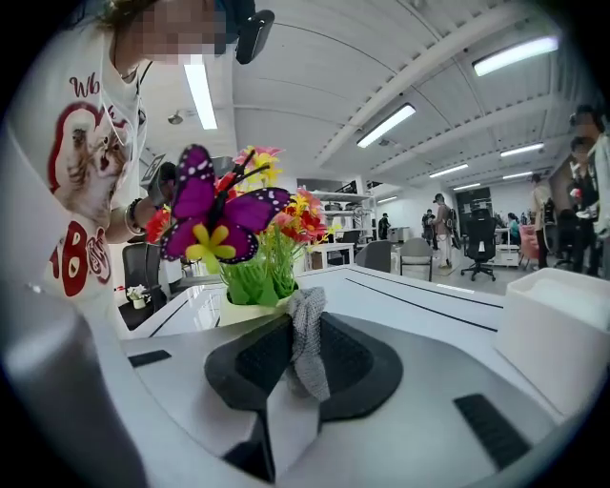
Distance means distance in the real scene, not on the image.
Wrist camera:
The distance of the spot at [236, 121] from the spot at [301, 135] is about 1.27 meters.
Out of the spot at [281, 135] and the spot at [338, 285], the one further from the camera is the spot at [281, 135].
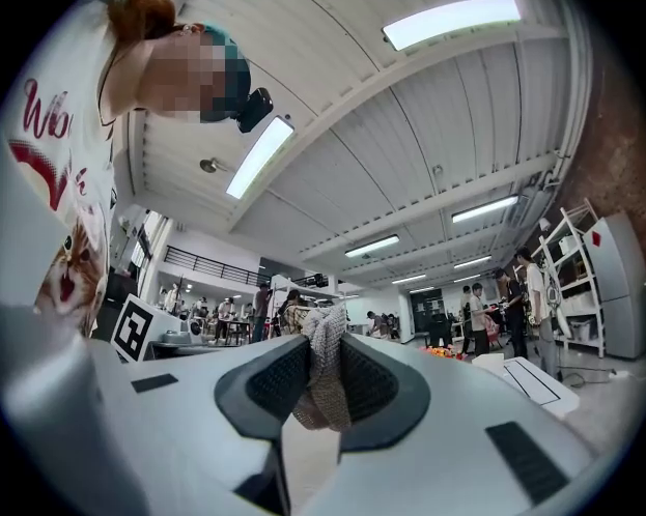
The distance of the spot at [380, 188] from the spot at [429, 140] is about 0.97 meters.
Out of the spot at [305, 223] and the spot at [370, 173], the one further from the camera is the spot at [305, 223].
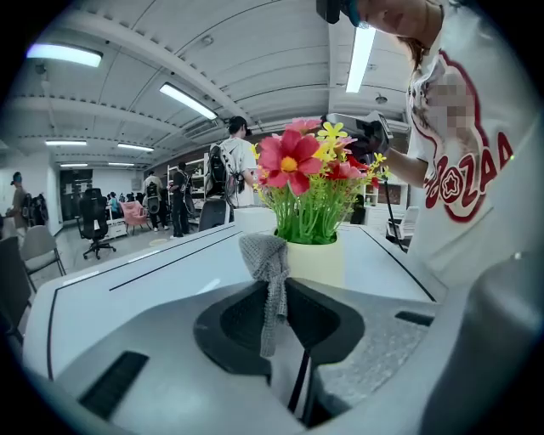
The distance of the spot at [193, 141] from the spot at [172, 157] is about 1.68 meters.
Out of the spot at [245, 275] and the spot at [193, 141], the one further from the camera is the spot at [193, 141].
